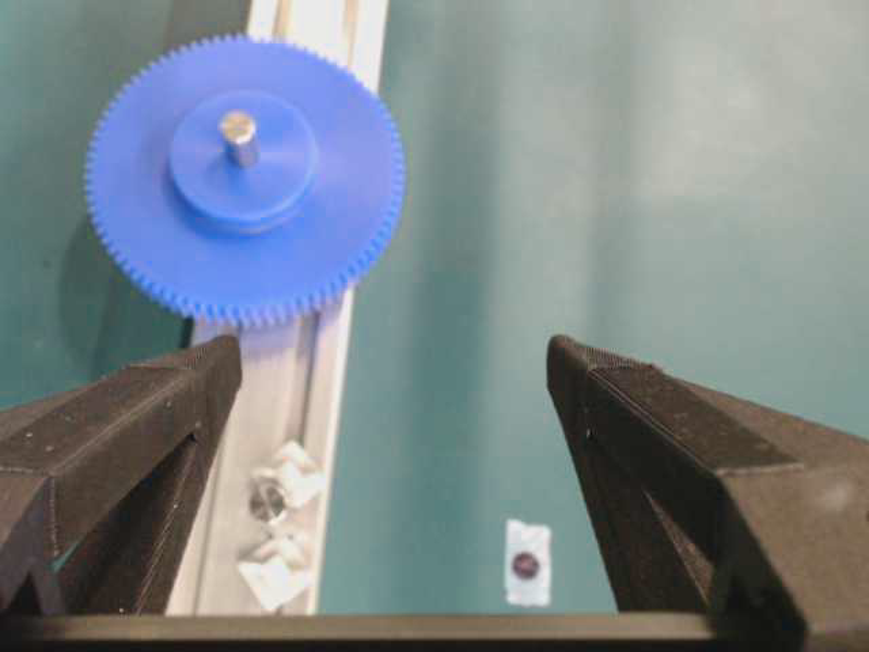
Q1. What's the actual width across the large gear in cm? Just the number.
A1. 12.4

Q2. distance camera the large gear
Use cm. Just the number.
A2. 33.4

